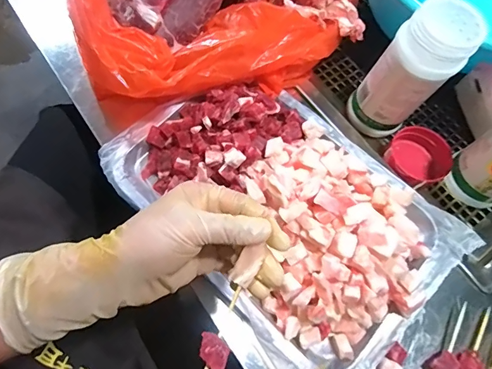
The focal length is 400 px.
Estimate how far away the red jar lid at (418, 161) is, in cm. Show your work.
Edges: (394, 134), (445, 176)
Physical size ≈ 7.4 cm
Apparent size = √((445 − 394)² + (176 − 134)²) = 66 px
Distance from the camera = focal length × physical size / apparent size = 400 × 7.4 / 66 = 44.8 cm
